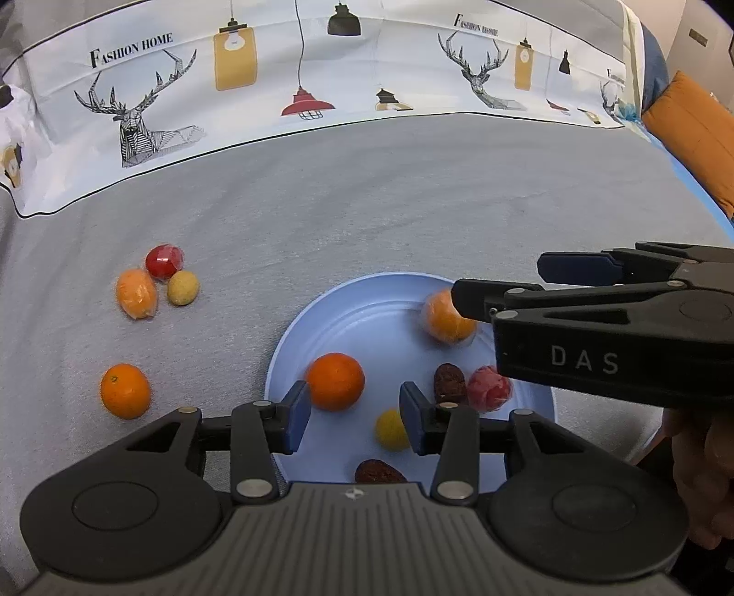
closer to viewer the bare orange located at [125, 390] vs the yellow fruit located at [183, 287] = The bare orange.
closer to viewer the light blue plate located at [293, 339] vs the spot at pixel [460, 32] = The light blue plate located at [293, 339].
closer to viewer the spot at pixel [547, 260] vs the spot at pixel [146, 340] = The spot at pixel [547, 260].
